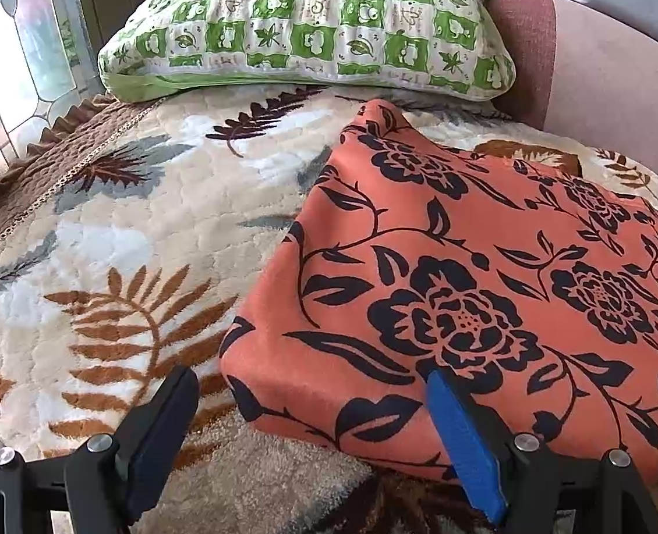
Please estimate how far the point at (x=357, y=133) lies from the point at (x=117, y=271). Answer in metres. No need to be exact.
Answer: 0.19
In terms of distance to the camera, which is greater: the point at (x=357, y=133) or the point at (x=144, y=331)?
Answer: point at (x=357, y=133)
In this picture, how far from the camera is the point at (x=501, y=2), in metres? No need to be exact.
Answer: 0.38
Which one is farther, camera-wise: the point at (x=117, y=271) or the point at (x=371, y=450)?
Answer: point at (x=117, y=271)
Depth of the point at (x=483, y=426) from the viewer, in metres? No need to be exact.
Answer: 0.08
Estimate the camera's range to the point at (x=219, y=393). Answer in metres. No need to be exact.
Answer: 0.15
